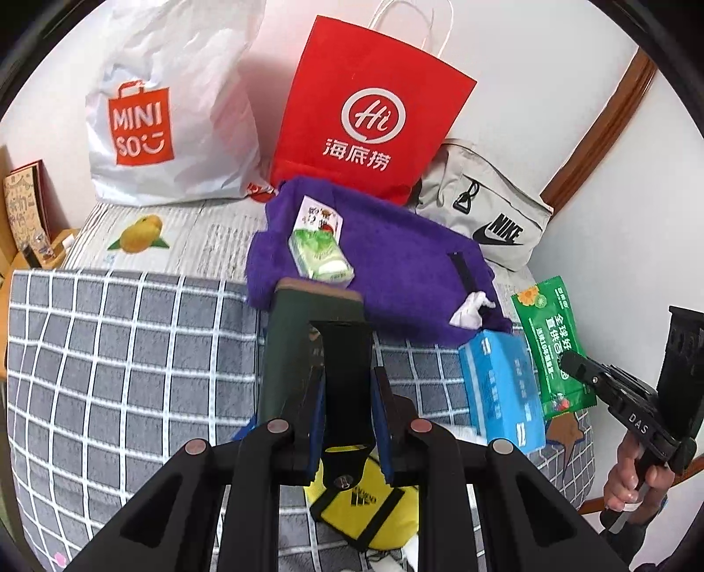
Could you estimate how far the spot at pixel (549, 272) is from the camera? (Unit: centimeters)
I'd say 62.9 centimeters.
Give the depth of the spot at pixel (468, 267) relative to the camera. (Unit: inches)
Approximately 16.9 inches.
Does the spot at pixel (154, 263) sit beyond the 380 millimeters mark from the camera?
no
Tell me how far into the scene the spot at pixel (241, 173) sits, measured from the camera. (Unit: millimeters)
311 millimeters.
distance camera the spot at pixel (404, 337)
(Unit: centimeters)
Around 30.7 centimeters.
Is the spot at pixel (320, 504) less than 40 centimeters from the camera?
yes
